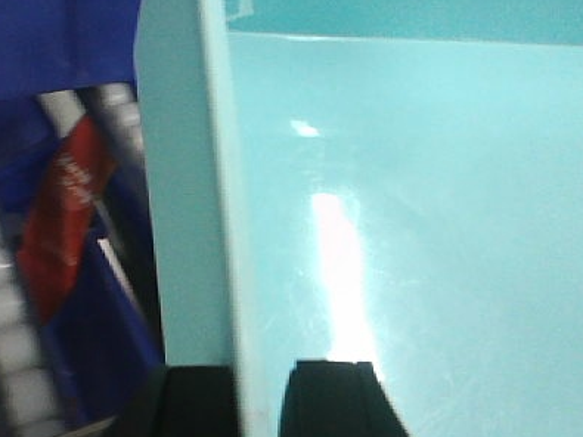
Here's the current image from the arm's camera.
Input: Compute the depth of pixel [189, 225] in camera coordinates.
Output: Pixel [189, 225] sits about 15.2 cm away.
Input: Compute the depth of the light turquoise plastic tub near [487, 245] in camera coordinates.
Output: The light turquoise plastic tub near [487, 245] sits about 23.1 cm away.
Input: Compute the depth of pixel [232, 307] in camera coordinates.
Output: Pixel [232, 307] sits about 11.2 cm away.
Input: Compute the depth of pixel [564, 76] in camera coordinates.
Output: Pixel [564, 76] sits about 26.5 cm away.
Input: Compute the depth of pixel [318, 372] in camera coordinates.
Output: Pixel [318, 372] sits about 10.1 cm away.
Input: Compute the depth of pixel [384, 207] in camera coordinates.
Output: Pixel [384, 207] sits about 22.3 cm away.
